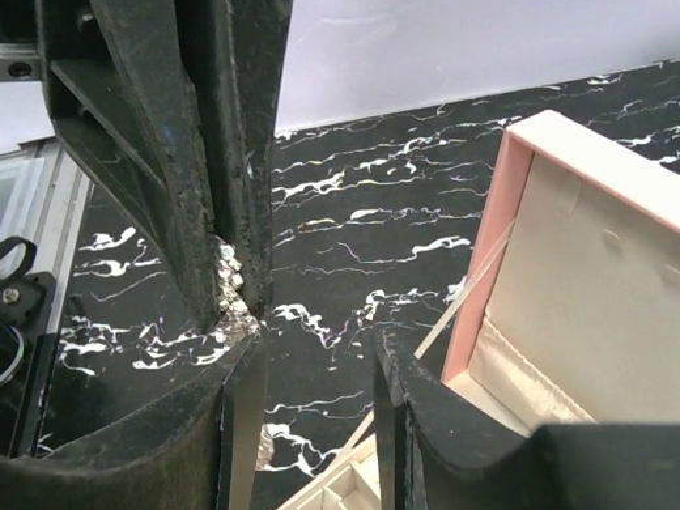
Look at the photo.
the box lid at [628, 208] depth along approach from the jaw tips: 0.067 metres.
